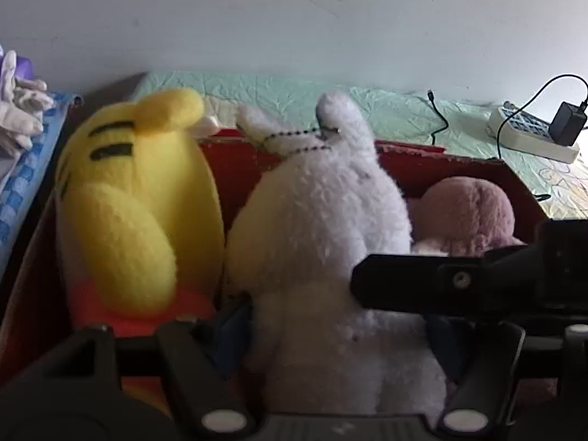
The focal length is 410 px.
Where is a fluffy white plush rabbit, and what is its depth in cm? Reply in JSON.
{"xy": [326, 209], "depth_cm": 13.4}
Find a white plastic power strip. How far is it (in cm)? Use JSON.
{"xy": [525, 134], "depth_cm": 61.5}
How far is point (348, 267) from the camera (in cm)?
12.9
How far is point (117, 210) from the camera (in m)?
0.113
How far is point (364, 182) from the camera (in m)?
0.144
